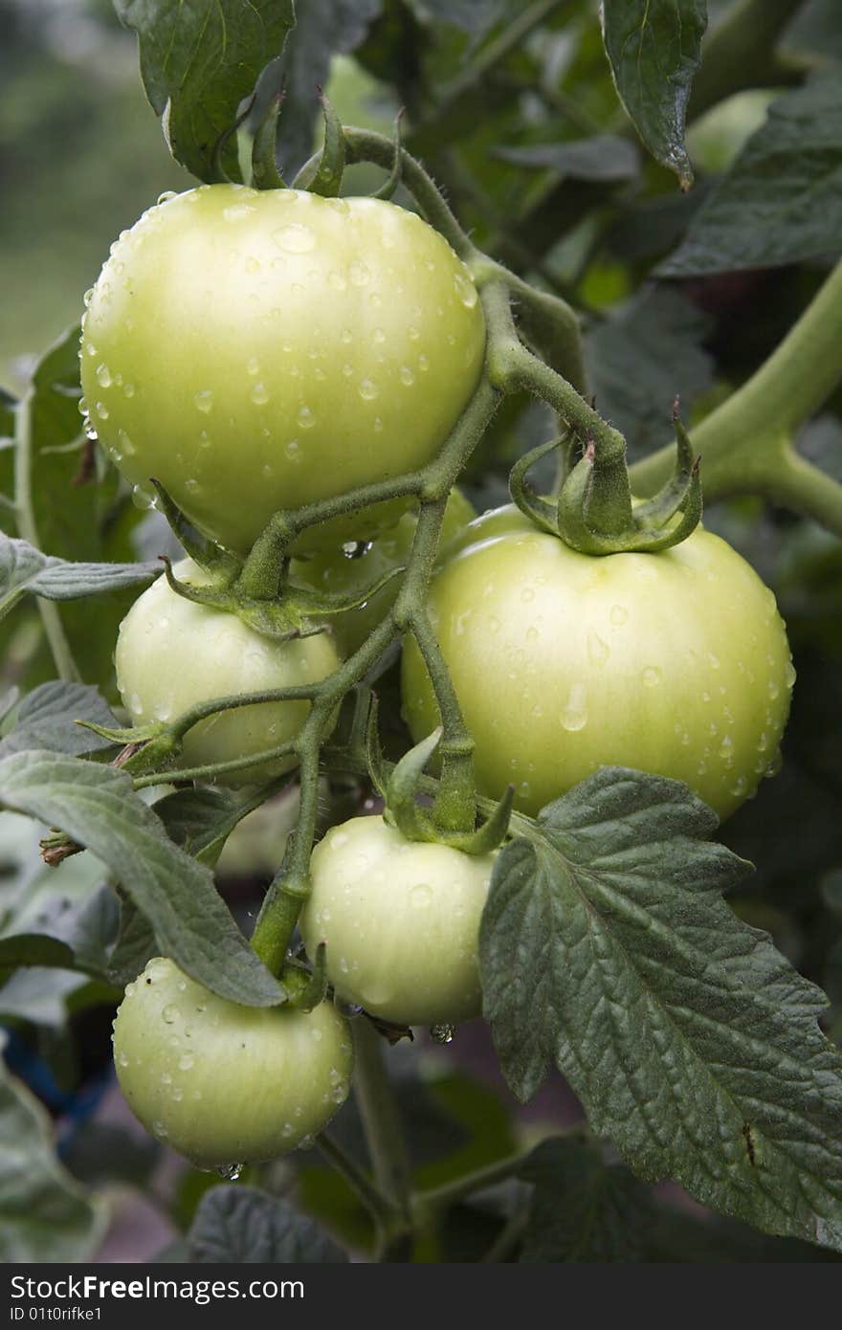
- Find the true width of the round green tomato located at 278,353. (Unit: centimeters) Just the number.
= 7.1
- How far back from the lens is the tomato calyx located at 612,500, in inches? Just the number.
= 15.0
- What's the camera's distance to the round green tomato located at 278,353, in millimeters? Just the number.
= 353
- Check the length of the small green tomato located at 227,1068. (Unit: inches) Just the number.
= 1.5
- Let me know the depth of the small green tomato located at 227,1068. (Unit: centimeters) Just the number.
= 33.5
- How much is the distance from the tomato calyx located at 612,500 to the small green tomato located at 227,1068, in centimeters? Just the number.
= 12.7
